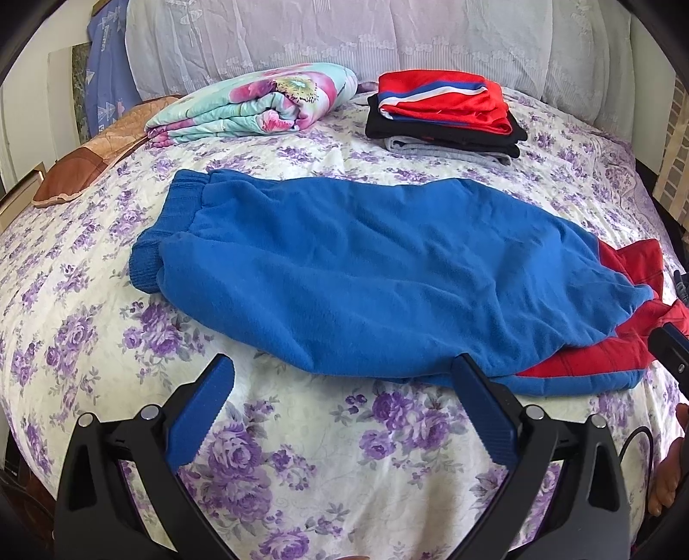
- Which of pixel (291,59) and pixel (462,337) is at the greater distance from the camera?
- pixel (291,59)
- Estimate the distance from the camera to pixel (170,407).
- 67 millimeters
- I need to know if pixel (385,500) is closer than 38 millimeters to the camera. Yes or no?
- no
- Tell me the distance between the camera and pixel (456,399).
- 122 millimeters
- Is it pixel (315,323) or pixel (211,175) that's farther from the camera?
- pixel (211,175)
- Measure pixel (315,323) to pixel (385,500), straight line.
- 93 millimeters
